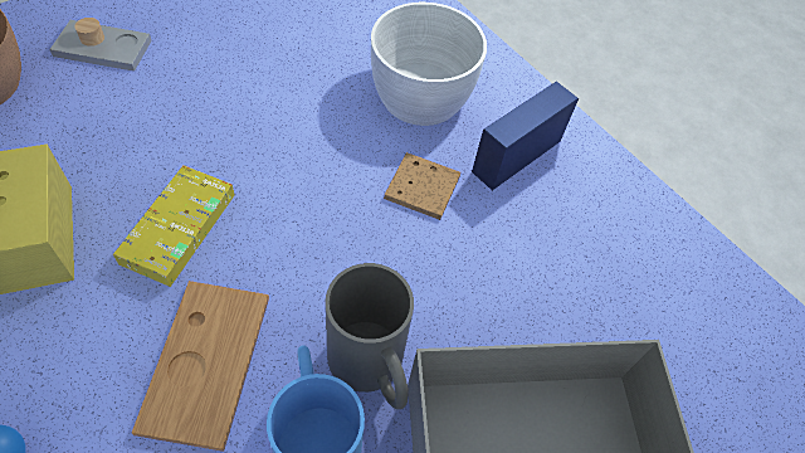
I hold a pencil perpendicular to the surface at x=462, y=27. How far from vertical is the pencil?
88 deg

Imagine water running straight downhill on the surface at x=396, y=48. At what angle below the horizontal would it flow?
77 deg

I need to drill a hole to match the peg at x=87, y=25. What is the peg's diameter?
0.027 m

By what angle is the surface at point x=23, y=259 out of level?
90 deg

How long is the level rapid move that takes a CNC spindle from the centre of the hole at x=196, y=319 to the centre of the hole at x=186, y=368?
0.047 m

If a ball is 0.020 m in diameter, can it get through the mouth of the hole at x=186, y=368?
yes

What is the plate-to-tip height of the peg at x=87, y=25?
0.019 m

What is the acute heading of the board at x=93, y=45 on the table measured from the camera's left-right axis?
9 deg

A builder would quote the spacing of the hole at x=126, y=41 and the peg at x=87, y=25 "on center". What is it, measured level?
0.039 m

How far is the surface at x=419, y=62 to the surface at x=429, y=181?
0.180 m

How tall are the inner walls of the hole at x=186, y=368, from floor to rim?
0.004 m

